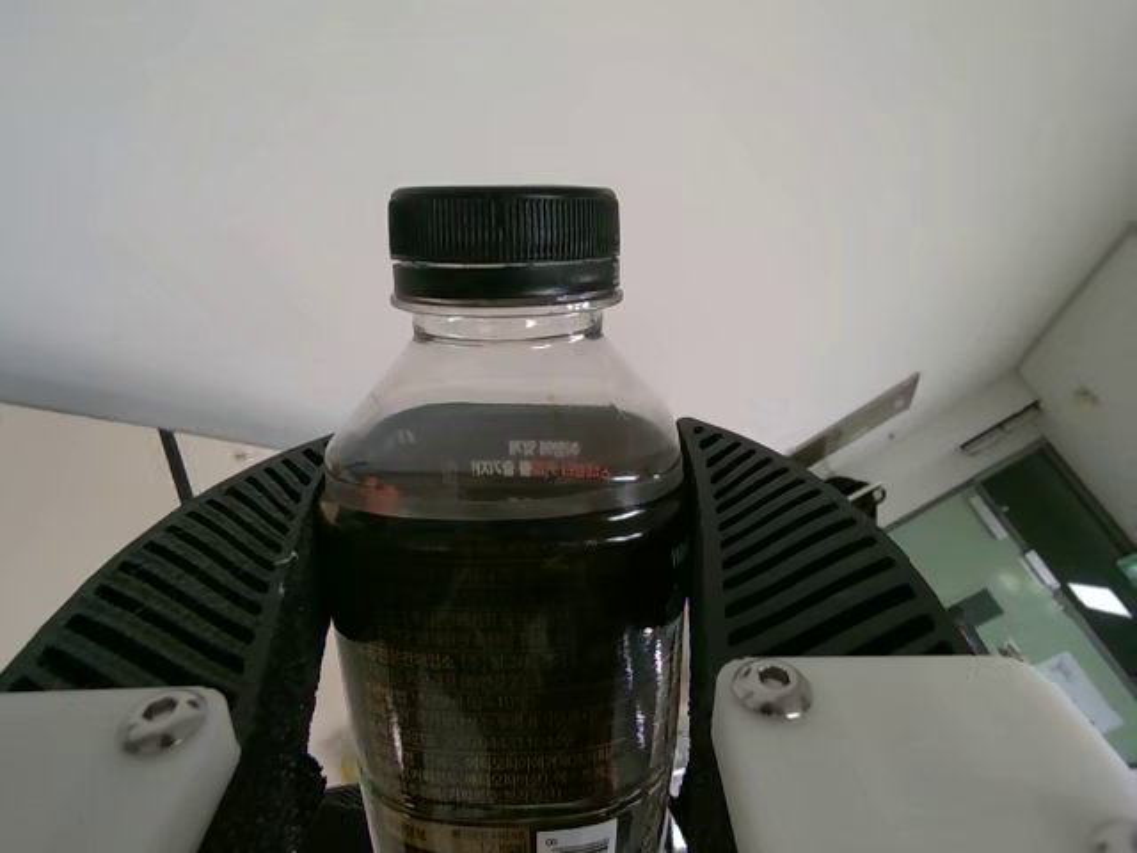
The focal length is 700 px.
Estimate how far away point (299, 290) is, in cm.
63.2
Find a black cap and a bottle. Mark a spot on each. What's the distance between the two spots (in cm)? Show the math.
Black cap: at (468, 244), depth ≈ 9.9 cm
Bottle: at (503, 525), depth ≈ 9.2 cm
Offset in the image plane ≈ 3.9 cm
Depth offset = 9.9 - 9.2 = 0.7 cm
Total distance = √(offset in the image plane² + depth offset²) = √(3.9² + 0.7²) = 4.0 cm
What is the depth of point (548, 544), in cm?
9.2
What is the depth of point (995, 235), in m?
1.096
